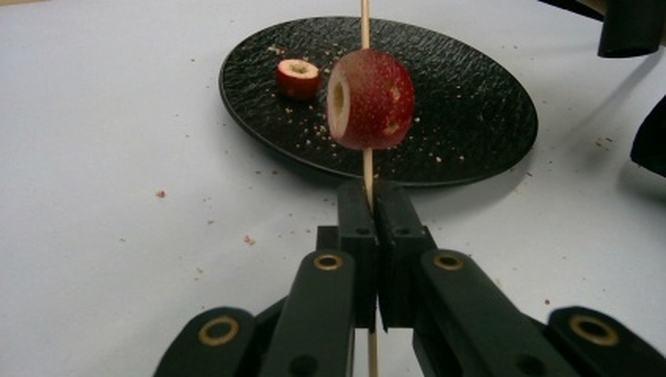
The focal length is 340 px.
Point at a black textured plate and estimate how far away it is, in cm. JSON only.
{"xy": [470, 137], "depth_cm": 21.0}
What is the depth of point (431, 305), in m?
0.063
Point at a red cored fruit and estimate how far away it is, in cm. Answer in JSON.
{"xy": [371, 90], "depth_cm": 7.9}
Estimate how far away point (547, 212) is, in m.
0.189
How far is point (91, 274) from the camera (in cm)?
14.0
